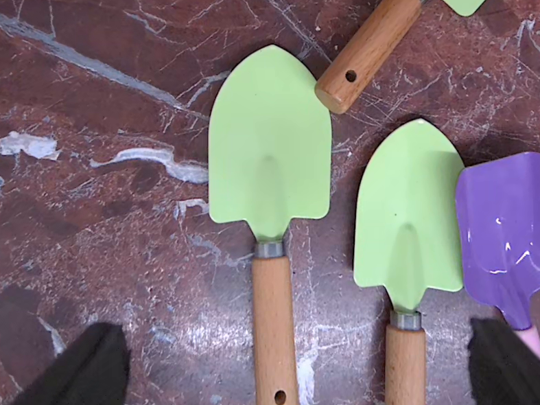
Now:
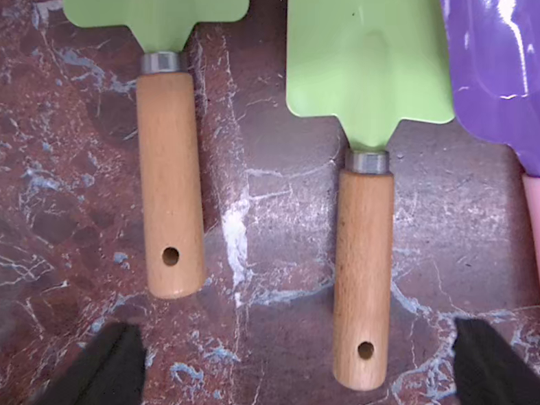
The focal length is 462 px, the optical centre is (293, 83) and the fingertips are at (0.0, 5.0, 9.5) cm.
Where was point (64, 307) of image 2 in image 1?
out of view
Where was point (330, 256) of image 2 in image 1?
[375, 393]
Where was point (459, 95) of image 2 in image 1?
[465, 271]
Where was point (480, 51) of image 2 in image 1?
[478, 243]
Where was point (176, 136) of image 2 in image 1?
[283, 304]
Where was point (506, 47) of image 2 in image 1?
[493, 240]
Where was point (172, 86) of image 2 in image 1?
[279, 267]
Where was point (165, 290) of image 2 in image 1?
out of view
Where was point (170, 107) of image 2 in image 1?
[279, 282]
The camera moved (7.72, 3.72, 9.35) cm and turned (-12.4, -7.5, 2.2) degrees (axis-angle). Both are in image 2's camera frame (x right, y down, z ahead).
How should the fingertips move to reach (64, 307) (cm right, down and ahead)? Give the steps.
Match in image 1: out of view, so can't triangulate
Depth by eye ≈ 21.6 cm
Right of the camera ≈ -10.7 cm
Down from the camera ≈ 9.8 cm
Offset = (right, down, depth) - fingertips = (-10.7, 9.8, 21.6) - (0.0, 5.0, 9.5) = (-10.7, 4.8, 12.1) cm
Would closing now pinch that exact spot? no
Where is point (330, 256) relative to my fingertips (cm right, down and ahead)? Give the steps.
Match in image 1: (375, 393)
Lens distortion: small
Corrected for the turn = (375, 393) rotated by (12.4, 7.5, -2.2) degrees = (436, 268)
Parallax in x = 436 - 330 = 106 px
Pixels from centre = 436 - 293 = 143 px
Depth = (focal length · move right - pixels from centre · move ahead) / parallax = (462 · 7.72 - 143 · 9.35) / 106 = (3566.64 - 1337.05) / 106 = 2229.59 / 106 = 21.0 cm
Right of the camera ≈ 1.7 cm
Down from the camera ≈ 7.4 cm
Offset = (right, down, depth) - fingertips = (1.7, 7.4, 21.0) - (0.0, 5.0, 9.5) = (1.7, 2.4, 11.5) cm
Would closing now pinch that exact spot? no
